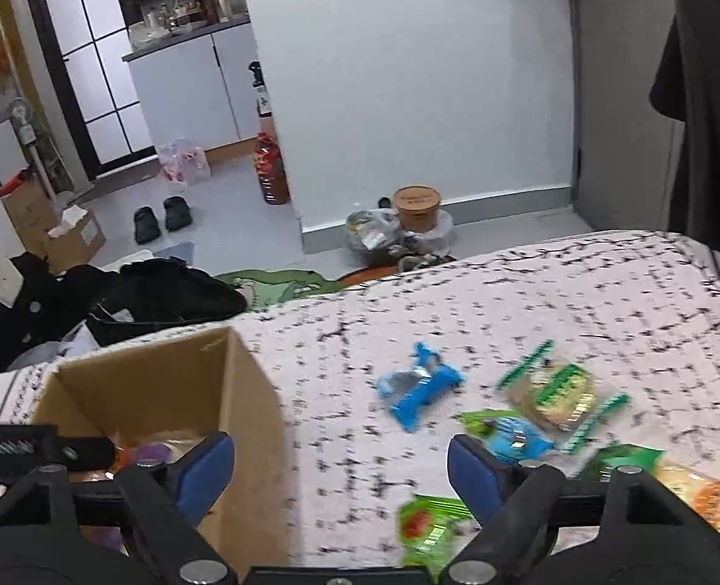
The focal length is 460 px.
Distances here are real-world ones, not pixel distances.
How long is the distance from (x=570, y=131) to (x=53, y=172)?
9.829 ft

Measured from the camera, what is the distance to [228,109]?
2261mm

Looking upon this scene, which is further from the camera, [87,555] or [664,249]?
[664,249]

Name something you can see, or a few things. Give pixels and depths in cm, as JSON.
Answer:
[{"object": "open cardboard box", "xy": [241, 392], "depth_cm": 25.1}, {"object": "blue packet", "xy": [419, 386], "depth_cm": 30.9}]

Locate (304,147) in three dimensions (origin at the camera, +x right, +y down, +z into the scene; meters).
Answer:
(-0.161, -0.434, 1.309)

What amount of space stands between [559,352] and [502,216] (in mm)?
1218

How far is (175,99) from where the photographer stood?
2179 millimetres

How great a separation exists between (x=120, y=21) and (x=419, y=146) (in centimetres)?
229.7

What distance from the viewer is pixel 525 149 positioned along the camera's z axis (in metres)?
1.348

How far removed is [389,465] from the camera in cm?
28.8

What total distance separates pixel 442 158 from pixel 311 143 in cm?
40.1

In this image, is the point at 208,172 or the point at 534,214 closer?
the point at 534,214

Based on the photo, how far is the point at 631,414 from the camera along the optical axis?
0.866ft

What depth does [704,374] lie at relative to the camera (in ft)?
0.907

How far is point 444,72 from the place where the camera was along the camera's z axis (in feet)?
3.929

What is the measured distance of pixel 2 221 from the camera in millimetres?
1348

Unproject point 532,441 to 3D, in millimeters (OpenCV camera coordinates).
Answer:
(106, 89, 254)

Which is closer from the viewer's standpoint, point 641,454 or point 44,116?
point 641,454
